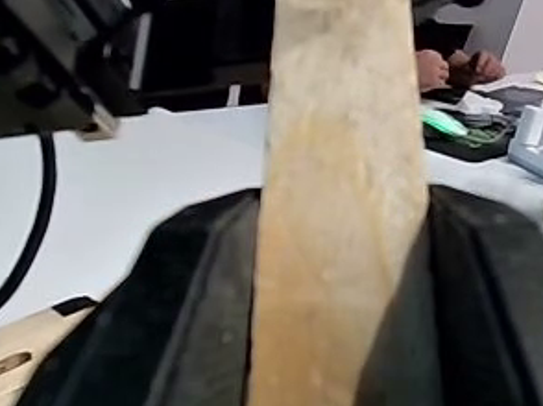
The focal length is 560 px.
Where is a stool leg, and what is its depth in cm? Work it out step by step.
Location: (337, 179)
Opposite edges: (261, 194), (427, 194)
Size in pixels = 427 - 261 = 166 px
True size ~ 2.6 cm
Distance = focal length * true size / size in pixels = 560 * 2.6 / 166 = 8.8 cm
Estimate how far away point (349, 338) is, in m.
0.076
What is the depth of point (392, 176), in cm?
8.8
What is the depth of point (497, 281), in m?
0.063
